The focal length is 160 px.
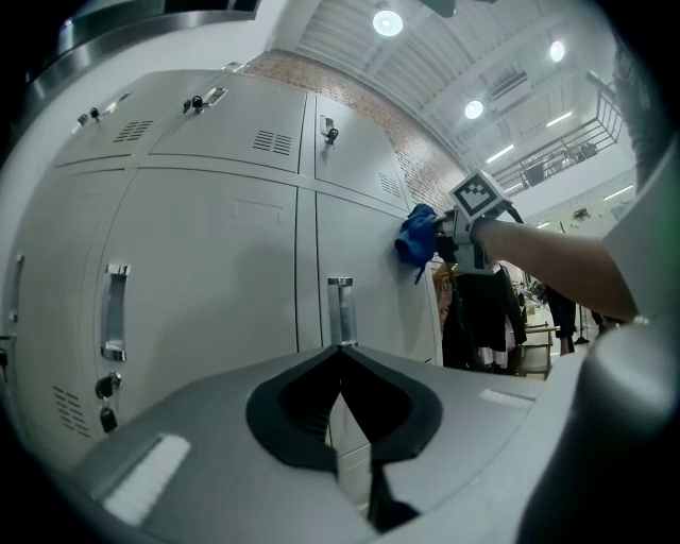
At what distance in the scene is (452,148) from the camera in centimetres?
364.5

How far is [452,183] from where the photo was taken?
284.8cm

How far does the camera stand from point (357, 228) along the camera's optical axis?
27.8cm

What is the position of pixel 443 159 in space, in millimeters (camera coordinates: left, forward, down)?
(-2528, 3098, -2746)

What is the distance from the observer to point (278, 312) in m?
0.18

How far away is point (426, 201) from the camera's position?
1.99 m

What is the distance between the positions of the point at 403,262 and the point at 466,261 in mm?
119

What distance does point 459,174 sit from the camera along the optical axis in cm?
341.2

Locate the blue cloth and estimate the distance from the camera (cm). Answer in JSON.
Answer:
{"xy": [417, 234], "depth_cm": 28.7}

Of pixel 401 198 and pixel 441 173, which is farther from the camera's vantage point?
pixel 441 173

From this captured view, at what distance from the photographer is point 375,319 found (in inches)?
9.63

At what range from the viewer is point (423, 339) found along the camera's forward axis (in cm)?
28.8

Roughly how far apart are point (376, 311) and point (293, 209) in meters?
0.20

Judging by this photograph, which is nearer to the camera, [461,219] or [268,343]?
[268,343]

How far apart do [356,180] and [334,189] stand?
0.08m

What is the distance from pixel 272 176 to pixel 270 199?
0.152ft

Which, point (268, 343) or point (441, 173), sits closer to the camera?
point (268, 343)

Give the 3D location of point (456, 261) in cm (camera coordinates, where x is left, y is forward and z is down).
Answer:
(-22.0, 26.8, -1.7)
